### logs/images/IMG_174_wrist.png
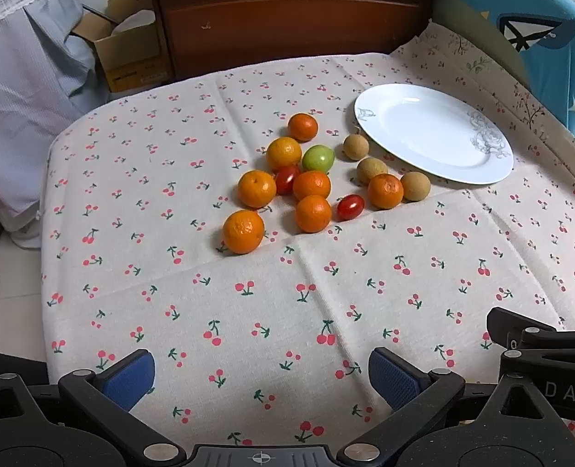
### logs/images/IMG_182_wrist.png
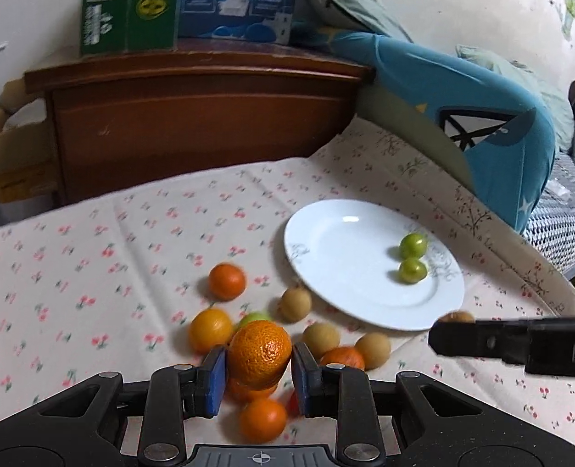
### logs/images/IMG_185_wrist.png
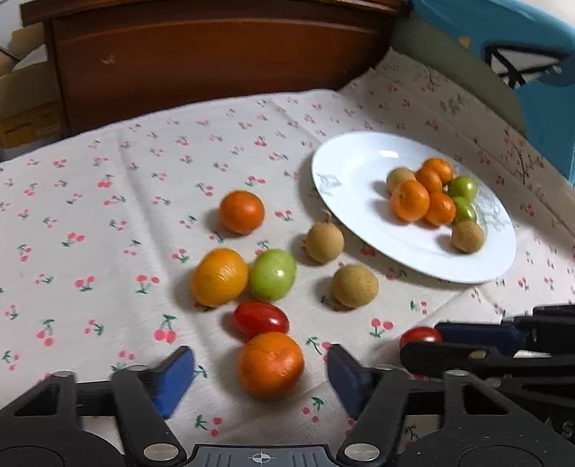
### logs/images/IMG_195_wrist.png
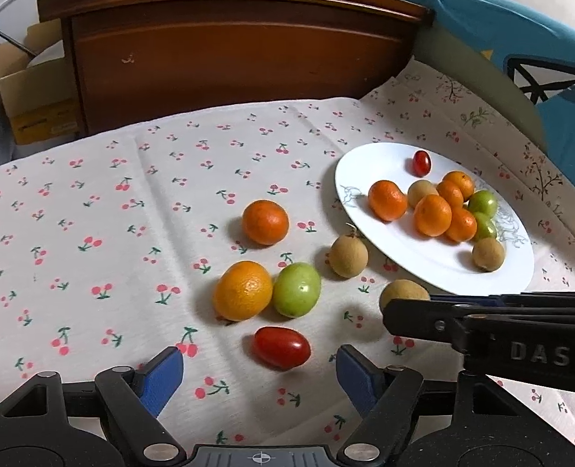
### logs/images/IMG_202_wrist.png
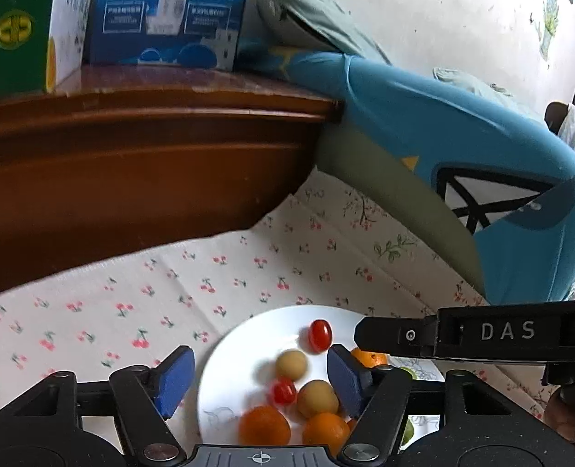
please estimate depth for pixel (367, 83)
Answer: about 35.0 cm
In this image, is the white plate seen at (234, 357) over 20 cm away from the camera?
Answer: yes
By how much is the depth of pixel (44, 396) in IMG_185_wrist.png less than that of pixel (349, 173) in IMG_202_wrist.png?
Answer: 32.1 cm
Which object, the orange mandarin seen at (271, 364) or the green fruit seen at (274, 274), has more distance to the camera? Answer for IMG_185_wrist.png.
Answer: the green fruit
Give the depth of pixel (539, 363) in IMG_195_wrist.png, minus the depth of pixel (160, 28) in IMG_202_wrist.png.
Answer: -35.3 cm
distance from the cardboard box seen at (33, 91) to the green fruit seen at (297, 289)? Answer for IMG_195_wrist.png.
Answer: about 50.0 cm
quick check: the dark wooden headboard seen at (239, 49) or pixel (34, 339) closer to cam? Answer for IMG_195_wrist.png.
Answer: pixel (34, 339)
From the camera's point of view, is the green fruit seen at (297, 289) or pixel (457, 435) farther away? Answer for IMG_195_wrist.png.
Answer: the green fruit seen at (297, 289)
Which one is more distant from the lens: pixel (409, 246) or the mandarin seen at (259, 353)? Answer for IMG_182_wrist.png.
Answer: pixel (409, 246)
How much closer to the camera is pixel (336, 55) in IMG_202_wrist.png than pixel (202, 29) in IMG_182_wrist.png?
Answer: 17.3 cm
